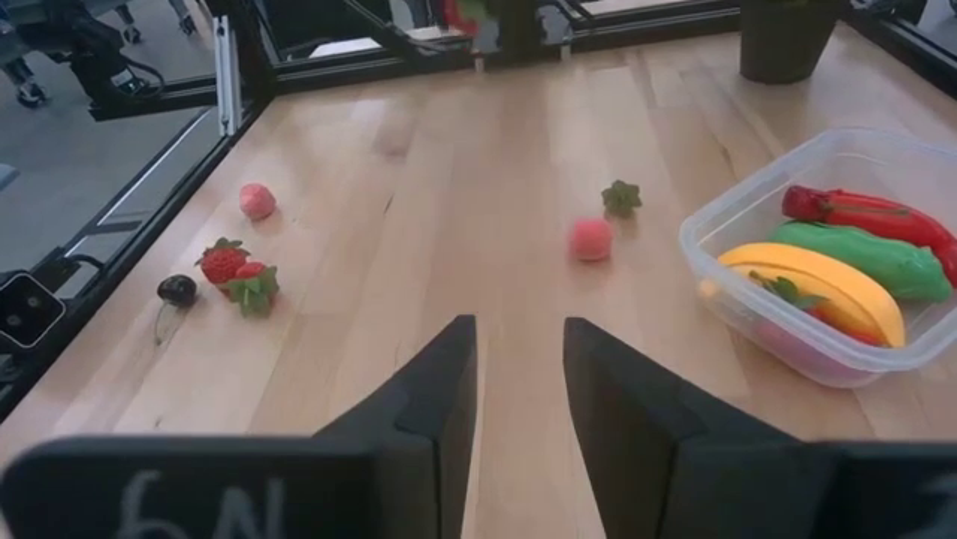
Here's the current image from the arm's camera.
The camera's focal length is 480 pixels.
If the red pepper at pixel (x=839, y=207) were exchanged with the pink fruit at pixel (x=589, y=240), would the red pepper at pixel (x=839, y=207) have to travel rightward in the camera's view?
no
Which half of the picture would contain the green oblong veg at pixel (x=905, y=268), right or left, after a flip that keeps the top and bottom edges where they are?
left
Rotate the picture 90 degrees clockwise. Does the banana at pixel (x=859, y=309) end up below or above the pink fruit at pixel (x=589, y=240)?
below
Seen from the wrist camera, if the arm fetches the red pepper at pixel (x=839, y=207) and brings it back to the gripper's starting point, is the trip out a move to the left?
no
Which way should the gripper drift, left or right, to steer clear of the green oblong veg at pixel (x=905, y=268)?
left
